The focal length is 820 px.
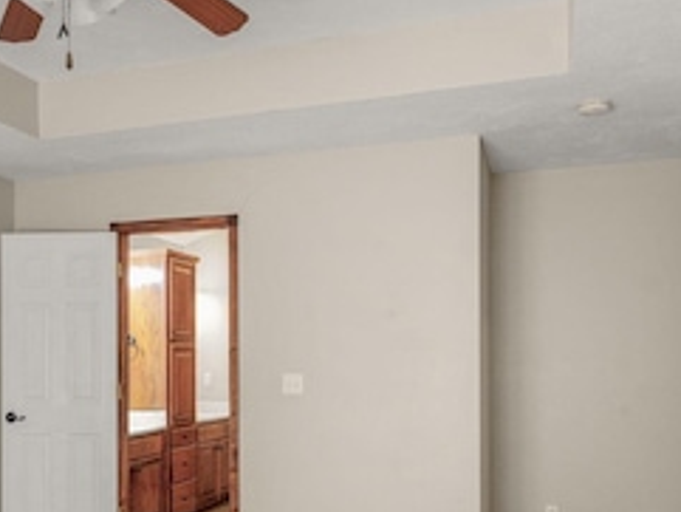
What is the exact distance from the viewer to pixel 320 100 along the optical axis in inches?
144

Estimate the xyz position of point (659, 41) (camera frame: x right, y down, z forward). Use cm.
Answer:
(110, -75, 304)

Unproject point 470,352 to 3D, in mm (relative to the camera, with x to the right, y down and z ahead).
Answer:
(629, 483, 4171)

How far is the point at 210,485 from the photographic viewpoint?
647 cm

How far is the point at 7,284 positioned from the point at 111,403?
964 millimetres

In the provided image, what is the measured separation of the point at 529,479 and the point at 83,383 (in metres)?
2.72

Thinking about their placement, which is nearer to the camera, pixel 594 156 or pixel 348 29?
pixel 348 29

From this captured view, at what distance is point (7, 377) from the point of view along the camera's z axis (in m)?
4.72

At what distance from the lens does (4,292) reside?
4751 mm

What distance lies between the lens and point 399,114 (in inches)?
151

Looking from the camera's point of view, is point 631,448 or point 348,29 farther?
point 631,448

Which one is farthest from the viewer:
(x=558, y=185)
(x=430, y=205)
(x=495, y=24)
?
(x=558, y=185)

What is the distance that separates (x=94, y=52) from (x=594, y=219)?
118 inches

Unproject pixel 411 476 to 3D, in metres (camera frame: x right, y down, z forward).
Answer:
(0.34, 1.13, 4.24)

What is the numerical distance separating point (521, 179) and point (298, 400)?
1930 mm

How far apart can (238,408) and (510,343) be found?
1.72 meters

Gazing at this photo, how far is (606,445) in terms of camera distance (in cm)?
490

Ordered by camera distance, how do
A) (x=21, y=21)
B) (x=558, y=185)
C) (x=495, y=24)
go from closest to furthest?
(x=21, y=21) → (x=495, y=24) → (x=558, y=185)

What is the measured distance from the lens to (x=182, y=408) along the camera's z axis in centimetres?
623

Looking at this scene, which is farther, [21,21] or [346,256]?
[346,256]

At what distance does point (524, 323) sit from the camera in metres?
5.07

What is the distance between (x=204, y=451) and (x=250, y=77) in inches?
143

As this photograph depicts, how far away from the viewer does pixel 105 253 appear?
15.6ft
